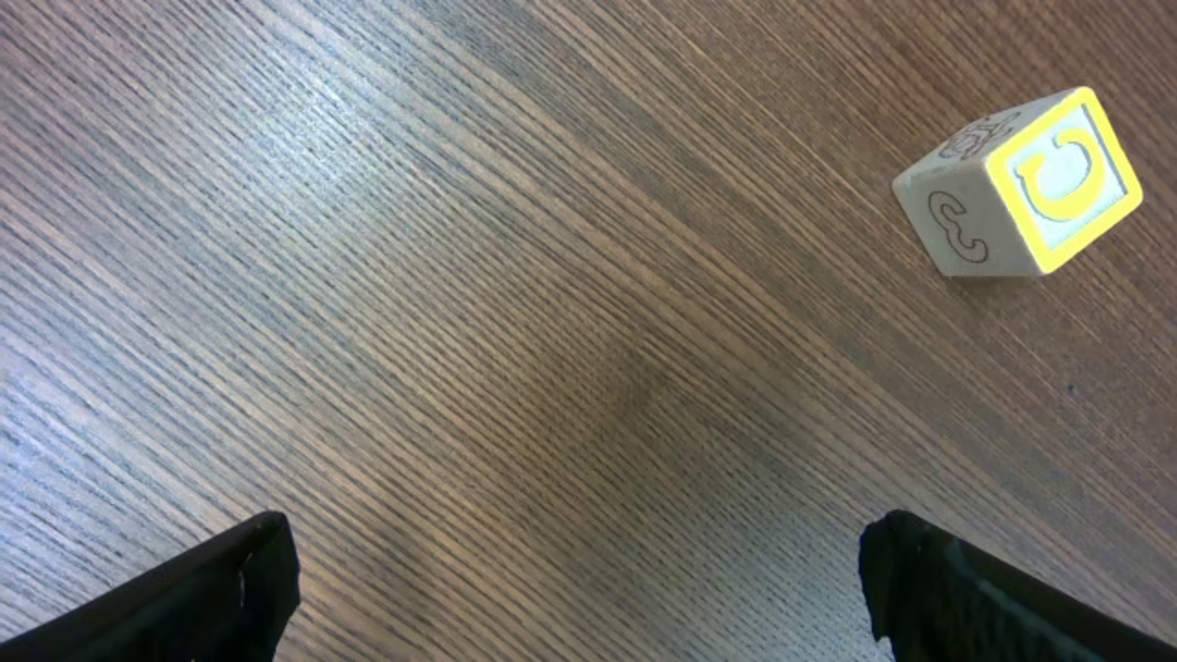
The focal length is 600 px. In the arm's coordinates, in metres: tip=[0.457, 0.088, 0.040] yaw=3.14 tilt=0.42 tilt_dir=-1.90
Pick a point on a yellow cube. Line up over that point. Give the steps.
Yellow cube: at (1016, 184)
Where the gripper would land: (556, 457)
Offset right in the picture ~ 0.094 m
Offset up in the picture ~ 0.063 m
Picture right, in the arm's axes = (cos(yaw), sin(yaw)) = (cos(3.14), sin(3.14)) = (-1.000, 0.002)
Picture up, in the arm's axes = (-sin(yaw), cos(yaw)) = (-0.002, -1.000)
Move = offset right * picture right + offset up * picture up = 0.094 * (-1.000, 0.002) + 0.063 * (-0.002, -1.000) = (-0.094, -0.063) m
Goal = tip + move = (0.457, 0.088) + (-0.094, -0.063) = (0.363, 0.025) m
Length of the move = sqrt((-0.094)**2 + (-0.063)**2) = 0.113 m
Lined up before moving (within 0.02 m)? 0.113 >= 0.02, so no
